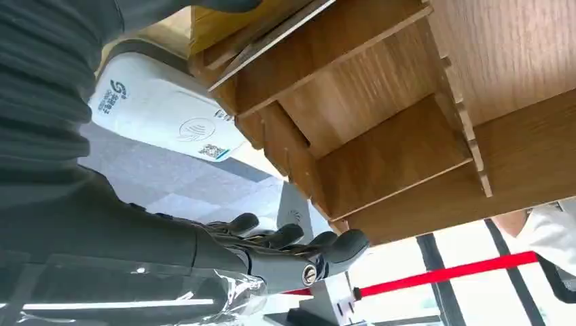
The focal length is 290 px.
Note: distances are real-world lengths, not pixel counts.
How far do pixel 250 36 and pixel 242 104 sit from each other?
1.42 inches

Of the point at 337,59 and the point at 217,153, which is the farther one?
the point at 217,153

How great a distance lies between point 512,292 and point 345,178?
3176 mm

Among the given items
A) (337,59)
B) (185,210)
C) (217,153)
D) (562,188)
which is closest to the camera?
(337,59)

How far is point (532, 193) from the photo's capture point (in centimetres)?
17.3

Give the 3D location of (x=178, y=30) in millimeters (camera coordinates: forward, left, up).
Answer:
(202, 76, 94)

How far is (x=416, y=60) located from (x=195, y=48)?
0.418ft

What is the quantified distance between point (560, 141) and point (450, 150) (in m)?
0.070

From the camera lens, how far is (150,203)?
7.494 feet

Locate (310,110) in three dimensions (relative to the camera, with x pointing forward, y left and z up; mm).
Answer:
(207, -15, 39)

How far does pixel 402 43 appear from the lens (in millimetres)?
170

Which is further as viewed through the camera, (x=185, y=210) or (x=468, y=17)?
(x=185, y=210)

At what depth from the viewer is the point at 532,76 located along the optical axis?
18.0cm

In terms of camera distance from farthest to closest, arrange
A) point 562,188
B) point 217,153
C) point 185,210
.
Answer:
point 185,210
point 217,153
point 562,188

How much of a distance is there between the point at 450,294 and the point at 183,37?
3.292 metres

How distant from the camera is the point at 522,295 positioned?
2464 mm

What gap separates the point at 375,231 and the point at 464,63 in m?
0.125

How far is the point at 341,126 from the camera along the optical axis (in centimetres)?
21.3

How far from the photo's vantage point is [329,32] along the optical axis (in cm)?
13.7

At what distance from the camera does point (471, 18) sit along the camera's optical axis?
0.523 feet

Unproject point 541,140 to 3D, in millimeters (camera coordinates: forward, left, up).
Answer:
(181, -157, 16)

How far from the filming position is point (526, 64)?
0.577ft

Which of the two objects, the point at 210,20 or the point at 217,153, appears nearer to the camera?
the point at 210,20
